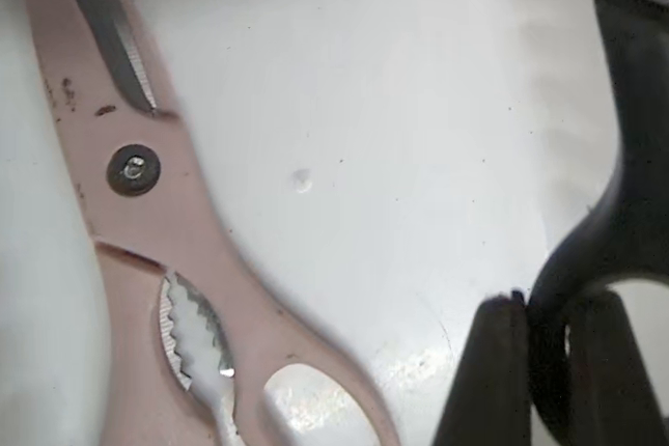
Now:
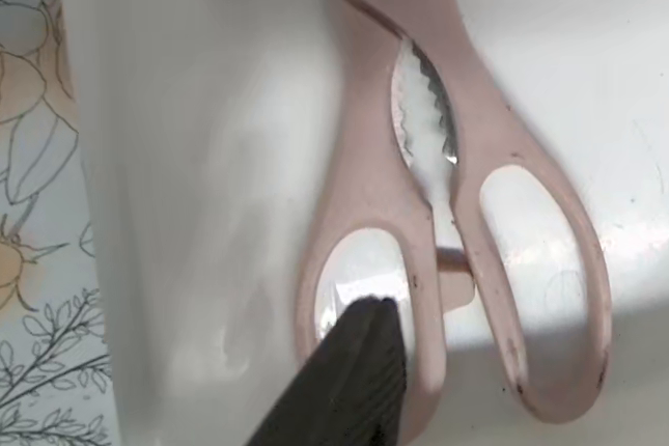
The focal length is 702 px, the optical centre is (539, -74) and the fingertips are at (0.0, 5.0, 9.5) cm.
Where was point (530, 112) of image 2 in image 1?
[307, 306]
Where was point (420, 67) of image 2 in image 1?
[187, 295]
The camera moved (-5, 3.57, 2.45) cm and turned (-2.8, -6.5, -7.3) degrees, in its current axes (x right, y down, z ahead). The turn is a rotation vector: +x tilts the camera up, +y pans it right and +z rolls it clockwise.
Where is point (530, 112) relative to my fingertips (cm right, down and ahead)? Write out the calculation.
In image 1: (307, 306)
Lens distortion: small
Corrected for the turn = (307, 306) rotated by (2.8, 6.5, 7.3) degrees = (355, 226)
Disparity in x = 355 - 530 = -175 px
Pixels from centre = 355 - 539 = -184 px
Depth = (focal length * move right - pixels from centre * move ahead) / disparity = (702 * (-5) - (-184) * 2.45) / (-175) = (-3510 - (-450.8)) / (-175) = -3059.2 / (-175) = 17.5 cm
Right of the camera: about -0.2 cm
Down from the camera: about 4.4 cm
From the fingertips = (right, down, depth) - fingertips = (-0.2, 4.4, 17.5) - (0.0, 5.0, 9.5) = (-0.2, -0.6, 8.0) cm
Would closing now pinch that exact spot? no
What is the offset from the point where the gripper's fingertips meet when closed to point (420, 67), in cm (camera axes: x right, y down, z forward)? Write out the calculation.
In image 1: (187, 295)
Lens distortion: small
Corrected for the turn = (187, 295) rotated by (2.8, 6.5, 7.3) degrees = (250, 196)
Disparity in x = 250 - 420 = -170 px
Pixels from centre = 250 - 539 = -289 px
Depth = (focal length * move right - pixels from centre * move ahead) / disparity = (702 * (-5) - (-289) * 2.45) / (-170) = (-3510 - (-708.05)) / (-170) = -2801.95 / (-170) = 16.5 cm
Right of the camera: about -2.8 cm
Down from the camera: about 3.1 cm
From the fingertips = (right, down, depth) - fingertips = (-2.8, 3.1, 16.5) - (0.0, 5.0, 9.5) = (-2.8, -1.9, 7.0) cm
Would closing now pinch that exact spot? no
